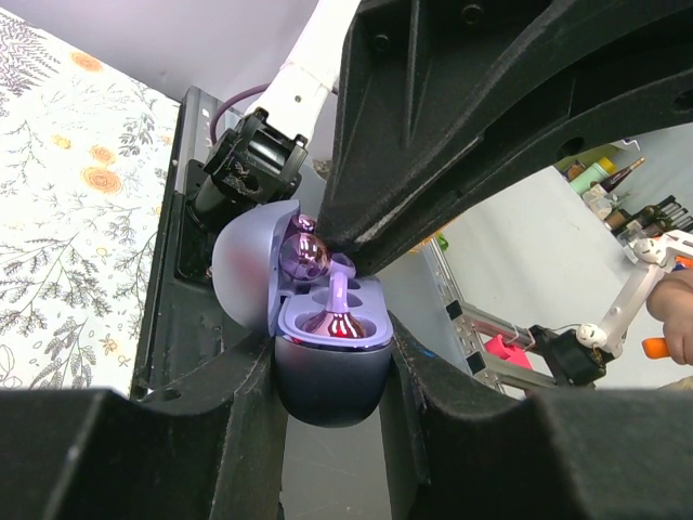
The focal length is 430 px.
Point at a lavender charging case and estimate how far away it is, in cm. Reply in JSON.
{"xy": [330, 378], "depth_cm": 9.0}
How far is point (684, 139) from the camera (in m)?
2.090
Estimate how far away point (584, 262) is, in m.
2.099
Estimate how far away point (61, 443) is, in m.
0.032
